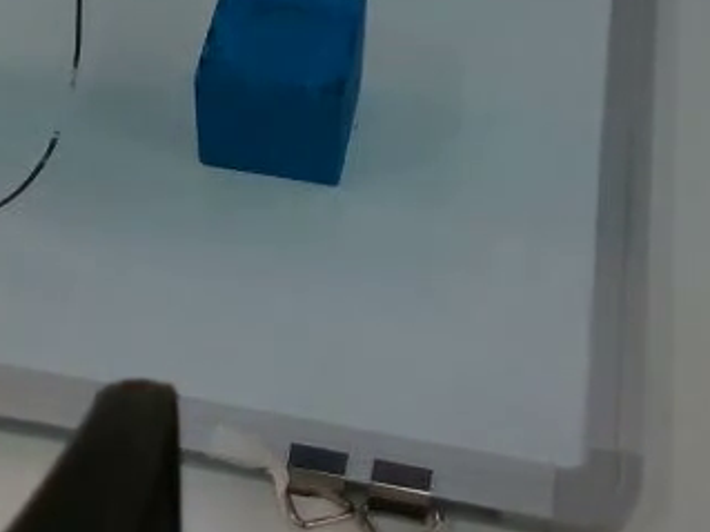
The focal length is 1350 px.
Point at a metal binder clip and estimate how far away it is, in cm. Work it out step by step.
Location: (314, 468)
Opposite edges: (309, 446), (323, 527)
Size in the image = sqrt((323 - 309)**2 + (527 - 446)**2) = 82 px
Real size ~ 2.3 cm
Depth = focal length * real size / size in the image = 1350 * 2.3 / 82 = 37.9 cm
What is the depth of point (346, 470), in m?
0.400
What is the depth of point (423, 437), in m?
0.411
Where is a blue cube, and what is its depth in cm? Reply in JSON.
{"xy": [279, 63], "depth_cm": 44.4}
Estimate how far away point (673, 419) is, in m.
0.415
